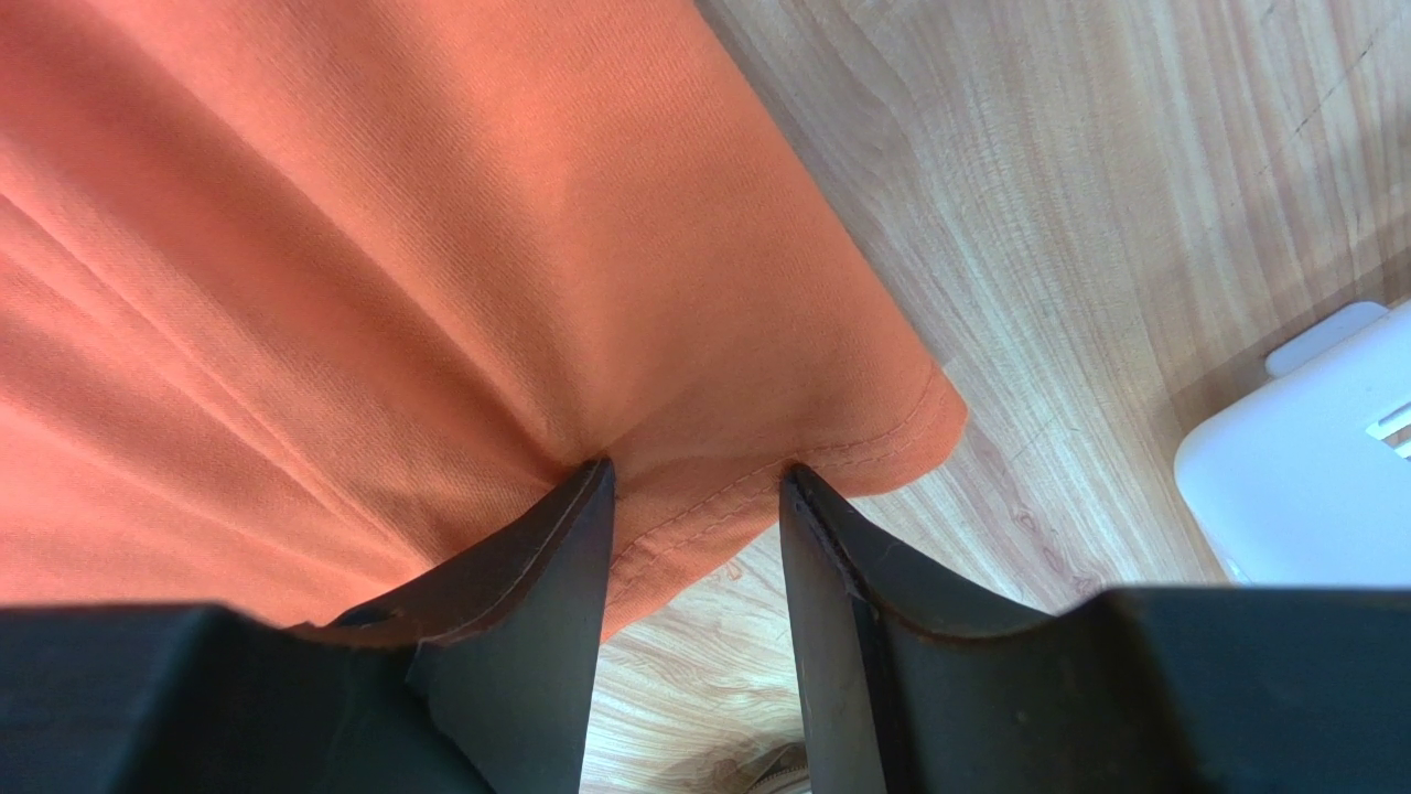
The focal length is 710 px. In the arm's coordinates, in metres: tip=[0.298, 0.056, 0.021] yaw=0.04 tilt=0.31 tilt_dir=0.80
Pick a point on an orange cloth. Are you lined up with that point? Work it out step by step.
Orange cloth: at (428, 251)
Spot straight below the gripper: (688, 462)
Error right in the image ≈ -0.041 m
Error up in the image ≈ 0.055 m
Image right, in the arm's axes = (cos(yaw), sin(yaw)) = (cos(0.04), sin(0.04)) = (0.999, 0.040)
Image up, in the arm's axes = (-sin(yaw), cos(yaw)) = (-0.040, 0.999)
Move = error right * image right + error up * image up = -0.041 * (0.999, 0.040) + 0.055 * (-0.040, 0.999) = (-0.043, 0.053) m
Target = tip + move = (0.298, 0.056) + (-0.043, 0.053) = (0.255, 0.109) m
Distance to move = sqrt((-0.043)^2 + 0.053^2) = 0.068 m
Lined up (within 0.02 m)? 0.068 >= 0.02, so no
